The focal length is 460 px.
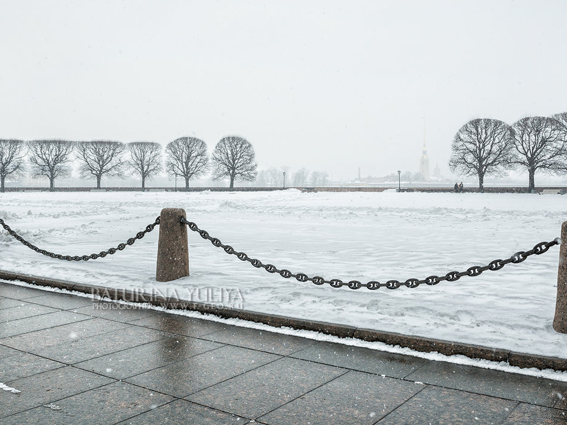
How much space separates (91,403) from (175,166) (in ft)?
214

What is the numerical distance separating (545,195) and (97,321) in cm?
3983

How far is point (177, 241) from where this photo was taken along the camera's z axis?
6.64 m

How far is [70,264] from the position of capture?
824 cm

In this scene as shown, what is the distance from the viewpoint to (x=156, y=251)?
9.88 meters

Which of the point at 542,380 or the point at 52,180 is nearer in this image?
the point at 542,380

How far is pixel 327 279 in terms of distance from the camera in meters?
6.74

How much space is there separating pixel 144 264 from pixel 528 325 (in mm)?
6153

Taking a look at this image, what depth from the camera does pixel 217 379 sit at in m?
3.49

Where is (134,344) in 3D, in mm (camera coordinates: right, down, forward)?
(-1371, 1217, 4301)

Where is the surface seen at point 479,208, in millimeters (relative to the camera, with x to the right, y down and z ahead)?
(9286, -199, 21341)

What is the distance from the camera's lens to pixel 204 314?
526 cm

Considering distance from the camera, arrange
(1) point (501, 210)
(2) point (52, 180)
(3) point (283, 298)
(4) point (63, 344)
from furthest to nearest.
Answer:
(2) point (52, 180) → (1) point (501, 210) → (3) point (283, 298) → (4) point (63, 344)

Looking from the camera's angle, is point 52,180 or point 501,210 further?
point 52,180

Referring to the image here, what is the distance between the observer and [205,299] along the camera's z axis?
5625 millimetres

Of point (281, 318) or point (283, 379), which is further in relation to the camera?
point (281, 318)

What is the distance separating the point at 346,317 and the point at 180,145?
63707mm

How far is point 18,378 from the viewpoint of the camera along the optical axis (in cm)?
356

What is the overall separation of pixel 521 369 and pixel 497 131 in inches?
2029

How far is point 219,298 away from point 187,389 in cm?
234

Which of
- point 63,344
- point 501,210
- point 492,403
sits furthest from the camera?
point 501,210

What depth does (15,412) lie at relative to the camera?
3.01 meters

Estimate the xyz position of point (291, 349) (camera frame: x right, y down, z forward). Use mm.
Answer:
(72, 1225, 4119)
